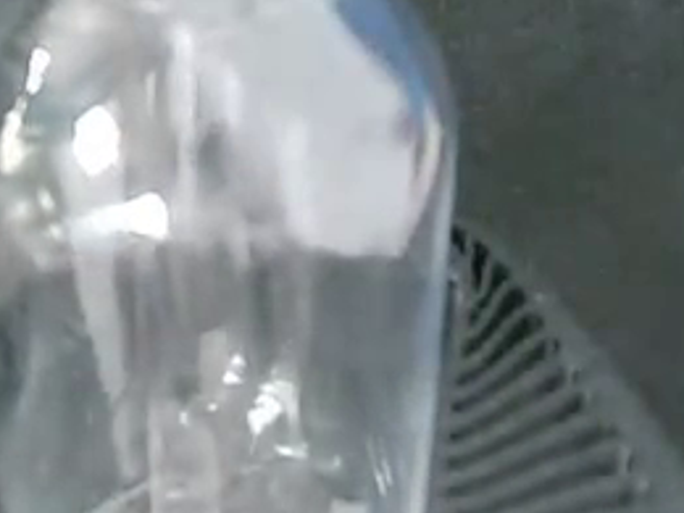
Where along the depth axis is the spot at pixel 630,111, counting from the camera? I need it in centimeters. -> ~18.7 centimetres
How far does the spot at pixel 530,477 lie from the point of view of this shot? I need it in centimeters. -> ~9.7 centimetres
Range to the spot at pixel 580,432? I need it in centimeters. -> ~10.0 centimetres
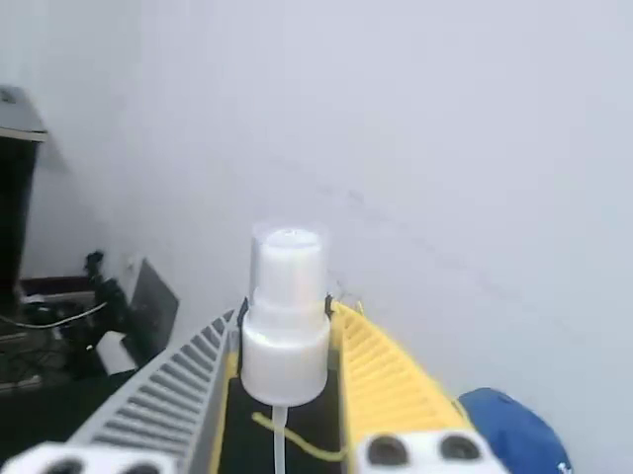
Where along the depth axis is the spot at pixel 468,105, counting from the camera? I need it in centimeters. -> ~41.6 centimetres
How far does the spot at pixel 487,178 lie from the point of view of this shot? I need it in centimeters. -> ~40.7 centimetres
Range to the spot at pixel 554,316? I need it in centimeters. -> ~37.2 centimetres
